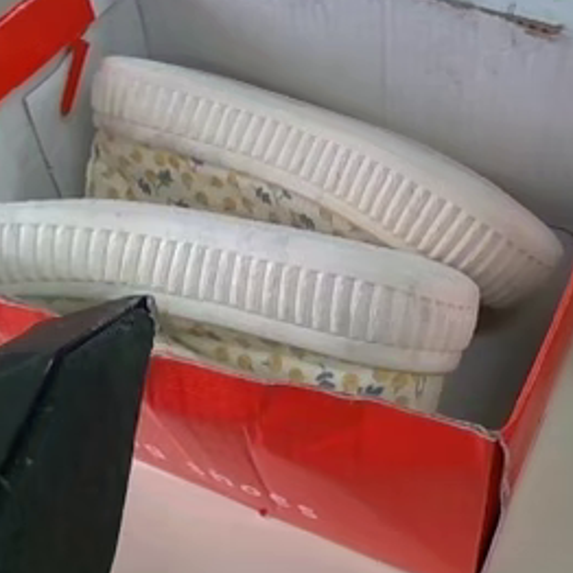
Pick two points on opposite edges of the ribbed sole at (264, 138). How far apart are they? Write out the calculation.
True size ≈ 14.9 cm
Edges: (103, 65), (552, 268)
Apparent size = sqrt((552 - 103)^2 + (268 - 65)^2) = 493 px
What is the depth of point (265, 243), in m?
0.204
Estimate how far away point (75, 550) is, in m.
0.077
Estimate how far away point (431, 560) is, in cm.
21.2
